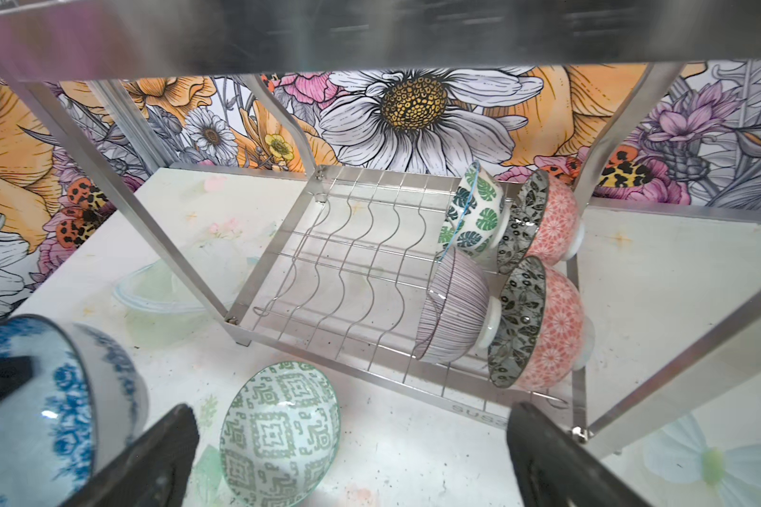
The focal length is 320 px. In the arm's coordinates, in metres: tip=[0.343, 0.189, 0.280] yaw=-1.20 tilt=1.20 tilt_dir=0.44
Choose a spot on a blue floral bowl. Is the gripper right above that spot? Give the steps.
Blue floral bowl: at (30, 452)
Going straight down, the gripper lands at: (404, 504)
Error right in the picture ≈ -0.213 m
Error up in the picture ≈ 0.015 m
Picture right, in the arm's axes = (cos(yaw), sin(yaw)) = (cos(-1.20), sin(-1.20)) = (0.362, -0.932)
Picture up, in the arm's axes = (-sin(yaw), cos(yaw)) = (0.932, 0.362)
Move = error right * picture right + error up * picture up = -0.213 * (0.362, -0.932) + 0.015 * (0.932, 0.362) = (-0.063, 0.204) m
Target = tip + move = (0.343, 0.189) + (-0.063, 0.204) = (0.280, 0.393) m
Length of the move = sqrt((-0.063)^2 + 0.204^2) = 0.214 m
Lined up (within 0.02 m)? 0.214 >= 0.02, so no
